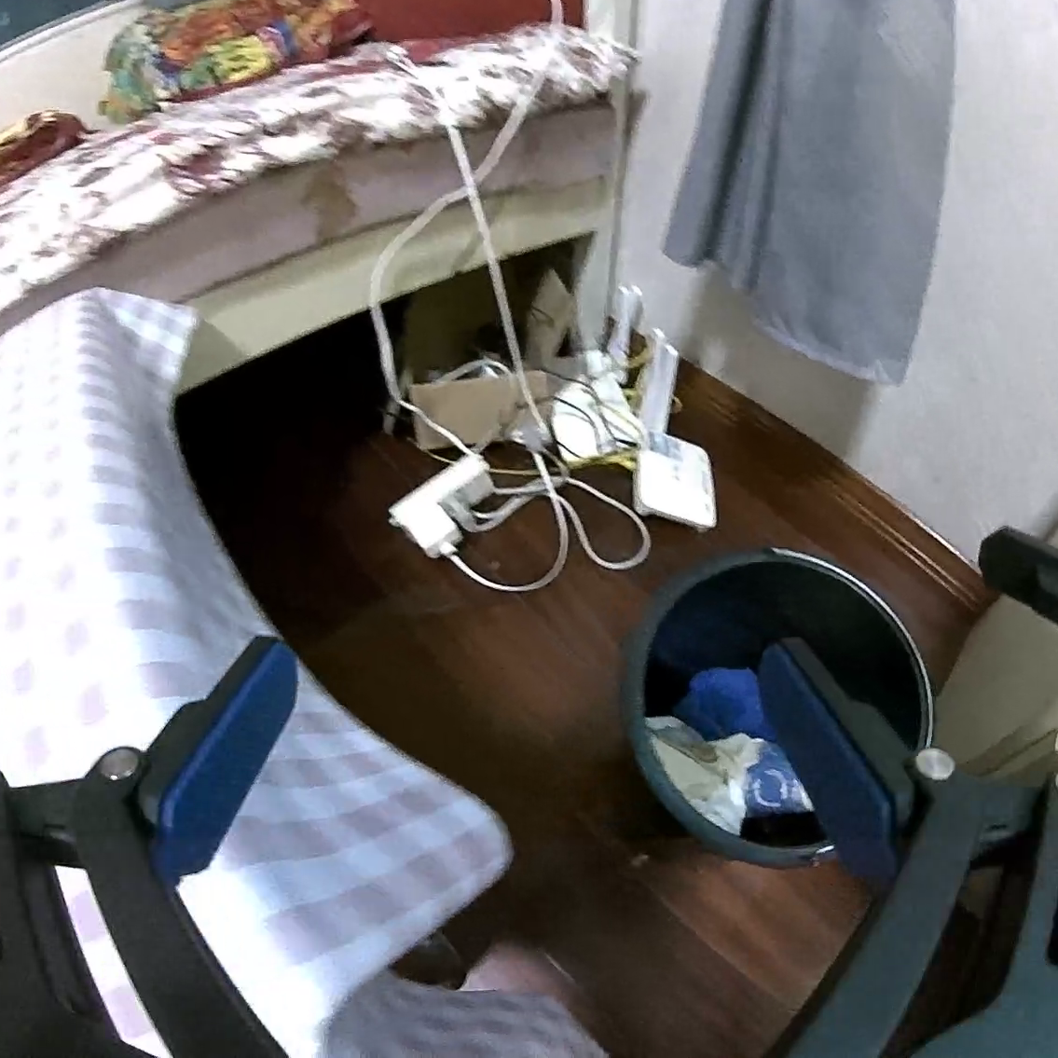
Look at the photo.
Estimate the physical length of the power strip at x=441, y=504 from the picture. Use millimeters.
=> 132
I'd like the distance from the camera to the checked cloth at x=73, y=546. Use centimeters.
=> 17.3
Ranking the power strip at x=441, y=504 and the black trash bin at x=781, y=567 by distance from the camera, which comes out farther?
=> power strip
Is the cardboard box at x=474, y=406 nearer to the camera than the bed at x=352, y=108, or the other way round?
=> bed
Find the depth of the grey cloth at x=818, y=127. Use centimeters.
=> 37.1
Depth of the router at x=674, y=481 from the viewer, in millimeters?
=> 745
